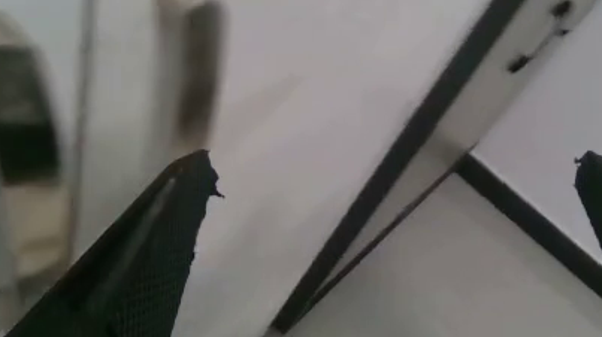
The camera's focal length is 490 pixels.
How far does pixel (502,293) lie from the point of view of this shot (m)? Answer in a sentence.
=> By my estimate, pixel (502,293) is 1.22 m from the camera.
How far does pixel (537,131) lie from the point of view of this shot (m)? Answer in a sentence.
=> By my estimate, pixel (537,131) is 1.24 m from the camera.
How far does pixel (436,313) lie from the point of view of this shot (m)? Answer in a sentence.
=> By my estimate, pixel (436,313) is 1.09 m from the camera.
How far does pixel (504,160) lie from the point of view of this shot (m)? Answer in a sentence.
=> By my estimate, pixel (504,160) is 1.32 m from the camera.
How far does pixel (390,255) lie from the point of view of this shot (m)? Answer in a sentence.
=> By my estimate, pixel (390,255) is 1.14 m from the camera.
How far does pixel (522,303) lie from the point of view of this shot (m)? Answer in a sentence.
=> By my estimate, pixel (522,303) is 1.23 m from the camera.
